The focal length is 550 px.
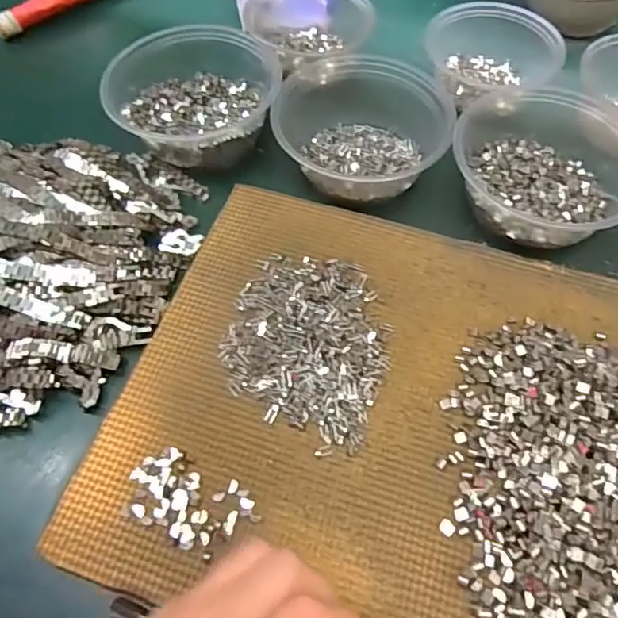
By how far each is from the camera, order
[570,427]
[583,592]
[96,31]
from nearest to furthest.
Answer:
[583,592] < [570,427] < [96,31]

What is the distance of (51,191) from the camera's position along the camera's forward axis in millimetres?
372

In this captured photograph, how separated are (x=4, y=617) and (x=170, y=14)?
54.9 centimetres

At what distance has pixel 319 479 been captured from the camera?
32.6 centimetres

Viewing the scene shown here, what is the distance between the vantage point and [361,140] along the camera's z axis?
442 mm

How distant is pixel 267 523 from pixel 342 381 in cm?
8.7

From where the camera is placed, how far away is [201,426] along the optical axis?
0.343m

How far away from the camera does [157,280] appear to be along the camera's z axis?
38.7 cm

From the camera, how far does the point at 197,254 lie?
39.9 cm

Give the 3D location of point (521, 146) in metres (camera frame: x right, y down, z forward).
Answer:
(0.173, -0.134, 0.422)

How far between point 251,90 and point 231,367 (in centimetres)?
25.0

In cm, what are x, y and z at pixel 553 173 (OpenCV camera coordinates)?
(19.0, -10.7, 40.6)

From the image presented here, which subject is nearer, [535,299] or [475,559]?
[475,559]

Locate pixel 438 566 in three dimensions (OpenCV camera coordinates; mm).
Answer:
(68, 128, 303)

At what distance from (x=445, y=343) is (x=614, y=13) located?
41.9 cm

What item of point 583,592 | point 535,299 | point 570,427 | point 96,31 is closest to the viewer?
point 583,592

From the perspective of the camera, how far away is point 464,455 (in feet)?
1.066

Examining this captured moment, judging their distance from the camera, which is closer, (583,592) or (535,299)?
(583,592)

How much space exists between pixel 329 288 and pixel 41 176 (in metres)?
0.212

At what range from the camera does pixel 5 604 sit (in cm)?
31.1

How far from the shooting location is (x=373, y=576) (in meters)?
0.304

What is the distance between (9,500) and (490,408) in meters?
0.278

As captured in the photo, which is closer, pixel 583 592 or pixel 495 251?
pixel 583 592
